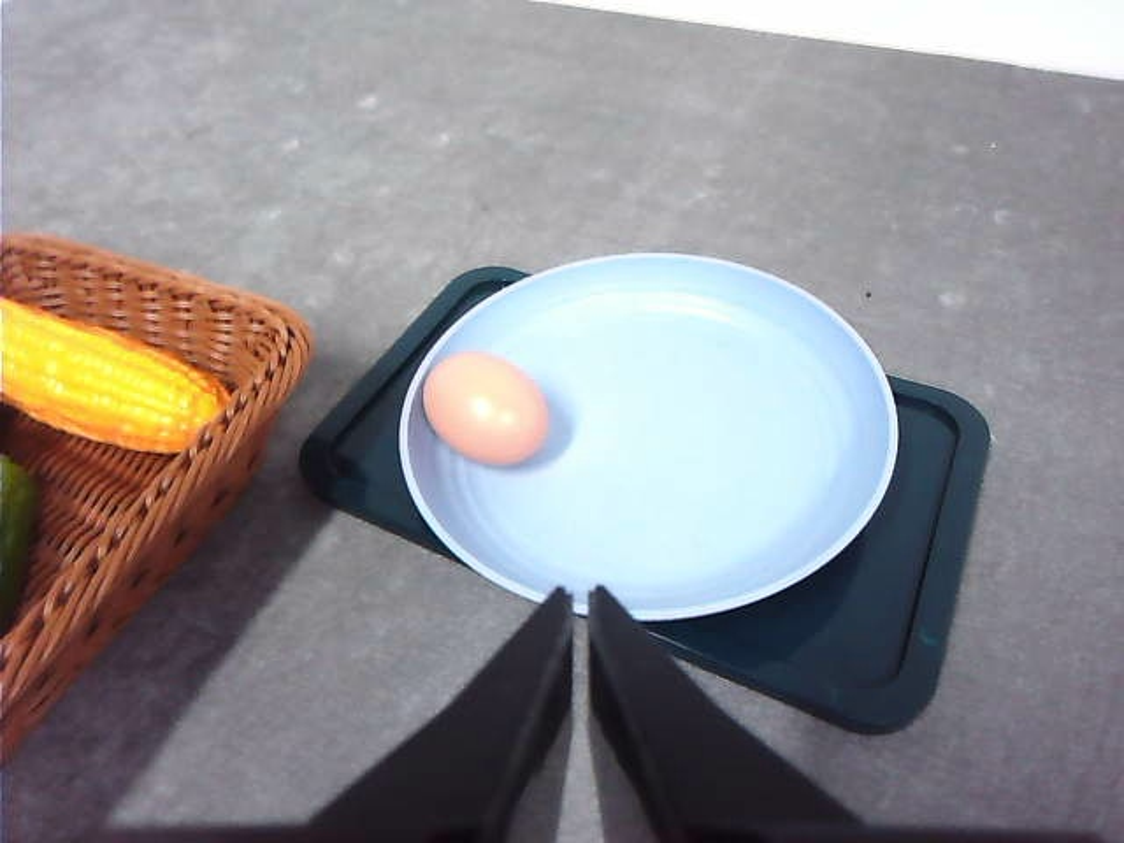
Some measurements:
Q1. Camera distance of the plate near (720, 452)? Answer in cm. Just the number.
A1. 33.4

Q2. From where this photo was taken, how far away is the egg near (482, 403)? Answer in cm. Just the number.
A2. 31.4

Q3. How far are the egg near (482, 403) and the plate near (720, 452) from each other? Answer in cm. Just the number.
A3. 10.2

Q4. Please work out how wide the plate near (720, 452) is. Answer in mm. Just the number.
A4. 193

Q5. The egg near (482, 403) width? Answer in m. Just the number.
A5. 0.055

